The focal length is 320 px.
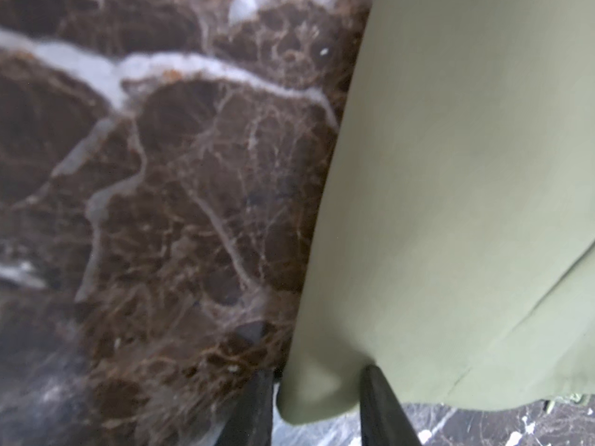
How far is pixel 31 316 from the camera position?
78 millimetres

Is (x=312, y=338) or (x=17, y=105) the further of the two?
(x=312, y=338)

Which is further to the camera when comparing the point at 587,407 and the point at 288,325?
the point at 587,407

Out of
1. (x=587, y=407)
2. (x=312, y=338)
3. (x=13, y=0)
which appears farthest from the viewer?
(x=587, y=407)

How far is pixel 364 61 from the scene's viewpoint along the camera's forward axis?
3.68 inches

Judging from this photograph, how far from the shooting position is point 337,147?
0.314ft

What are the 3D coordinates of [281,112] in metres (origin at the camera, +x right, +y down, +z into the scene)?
(-0.004, -0.030, 0.090)

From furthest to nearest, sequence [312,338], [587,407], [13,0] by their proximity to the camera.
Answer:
[587,407]
[312,338]
[13,0]

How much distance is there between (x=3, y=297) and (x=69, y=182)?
0.091 feet

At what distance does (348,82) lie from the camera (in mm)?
96

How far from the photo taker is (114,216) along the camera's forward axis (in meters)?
0.080

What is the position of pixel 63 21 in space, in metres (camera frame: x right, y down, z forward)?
(-0.051, -0.042, 0.071)

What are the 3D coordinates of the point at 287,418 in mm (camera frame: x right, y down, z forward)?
(-3, 57, 102)

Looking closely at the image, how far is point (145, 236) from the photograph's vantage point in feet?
0.274

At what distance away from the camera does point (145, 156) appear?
0.264ft

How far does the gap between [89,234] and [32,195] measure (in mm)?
13

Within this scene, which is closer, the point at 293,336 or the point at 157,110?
the point at 157,110

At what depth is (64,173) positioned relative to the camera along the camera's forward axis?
0.076 m

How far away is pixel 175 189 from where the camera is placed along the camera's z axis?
3.31 inches

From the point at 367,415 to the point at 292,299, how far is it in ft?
0.117

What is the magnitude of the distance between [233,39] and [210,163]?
1.23 inches

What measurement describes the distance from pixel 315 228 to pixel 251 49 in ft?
0.168

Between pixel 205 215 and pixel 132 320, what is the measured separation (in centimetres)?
3.1
